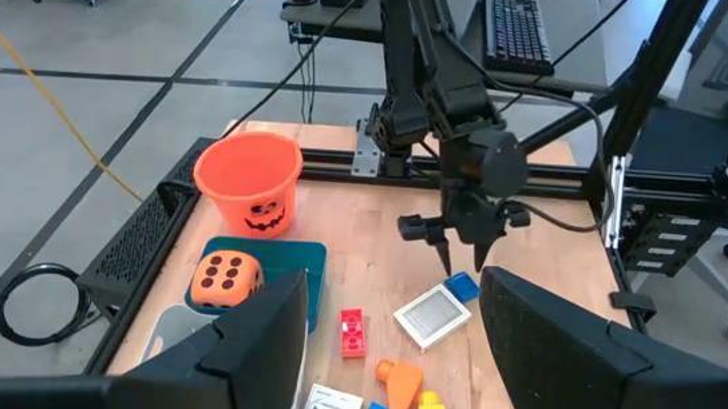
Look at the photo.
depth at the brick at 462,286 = 65.2 cm
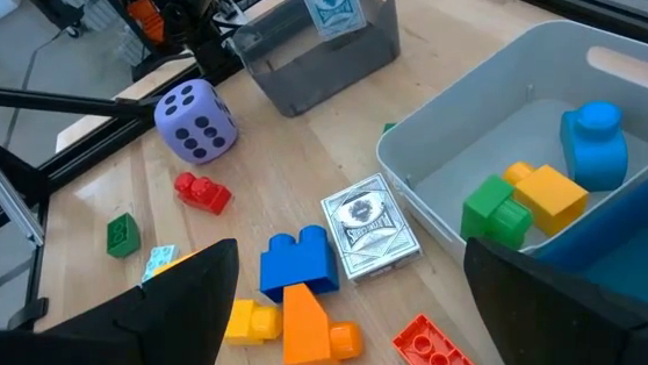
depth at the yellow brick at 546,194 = 27.9 cm
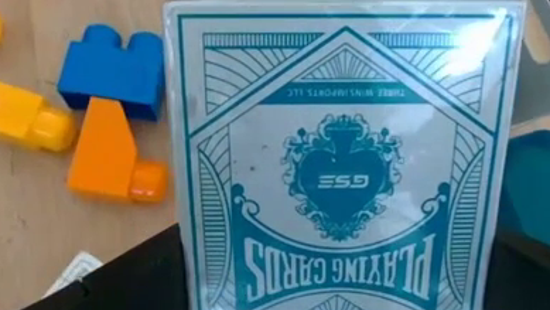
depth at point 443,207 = 8.9 cm
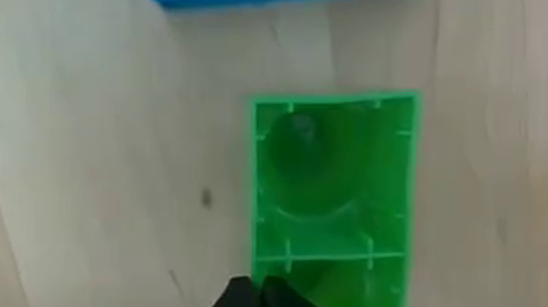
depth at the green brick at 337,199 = 11.8 cm
